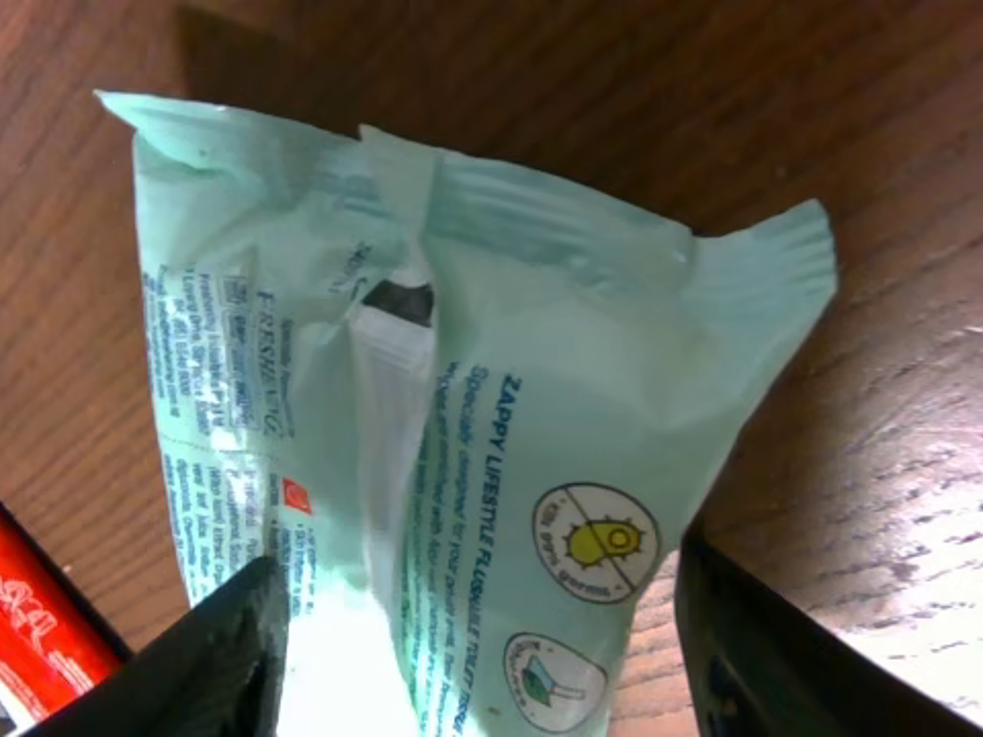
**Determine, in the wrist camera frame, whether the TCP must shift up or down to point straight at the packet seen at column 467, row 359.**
up

